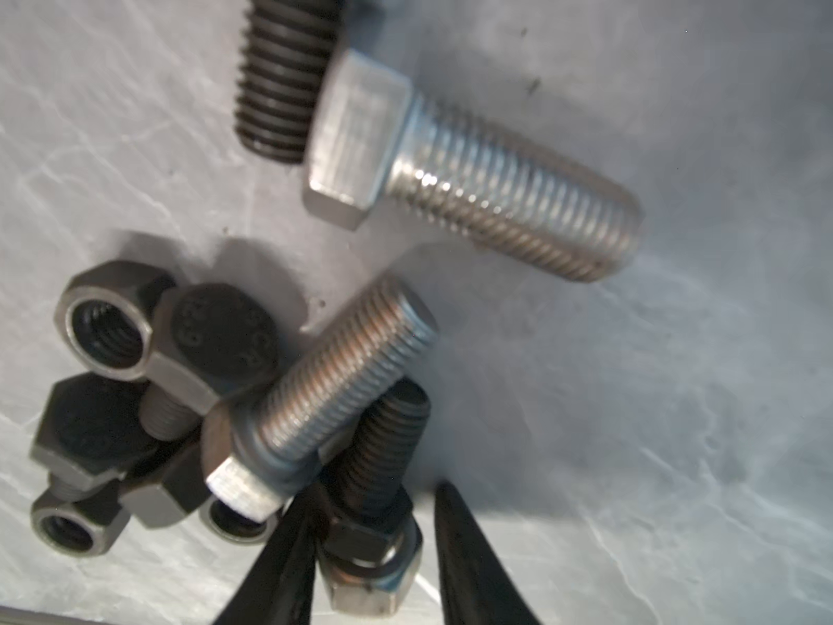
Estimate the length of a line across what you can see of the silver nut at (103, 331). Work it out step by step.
True size ≈ 2.2 cm
Opposite edges: (90, 370), (127, 261)
Apparent size = √((127 − 90)² + (370 − 261)²) = 115 px
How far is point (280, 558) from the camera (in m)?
0.068
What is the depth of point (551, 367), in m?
0.077
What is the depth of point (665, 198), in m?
0.062
